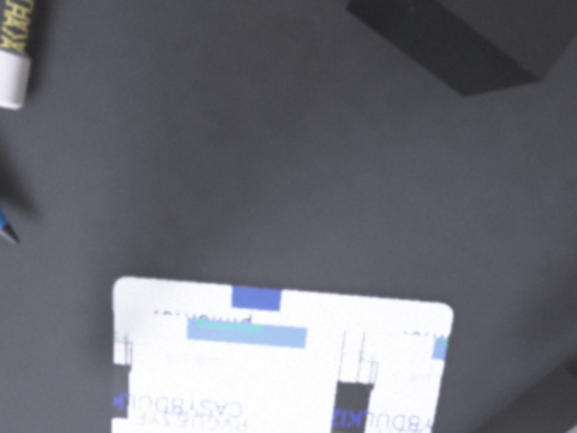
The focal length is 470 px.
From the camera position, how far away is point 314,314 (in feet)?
0.390

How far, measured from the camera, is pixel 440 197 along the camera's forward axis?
0.115 metres

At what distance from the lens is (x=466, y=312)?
0.120 metres

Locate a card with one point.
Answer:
(274, 380)

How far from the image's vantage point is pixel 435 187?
0.377 ft

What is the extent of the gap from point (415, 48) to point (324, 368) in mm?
79

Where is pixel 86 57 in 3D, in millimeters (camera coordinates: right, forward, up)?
(-45, 109, 35)

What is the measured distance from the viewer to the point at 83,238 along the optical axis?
116mm

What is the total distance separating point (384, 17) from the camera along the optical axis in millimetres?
98

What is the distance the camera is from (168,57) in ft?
0.358

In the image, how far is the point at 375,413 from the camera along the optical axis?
12.4cm

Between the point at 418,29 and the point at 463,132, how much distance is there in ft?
0.101

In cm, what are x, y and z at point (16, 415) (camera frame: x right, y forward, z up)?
(-7.3, 12.3, -5.4)
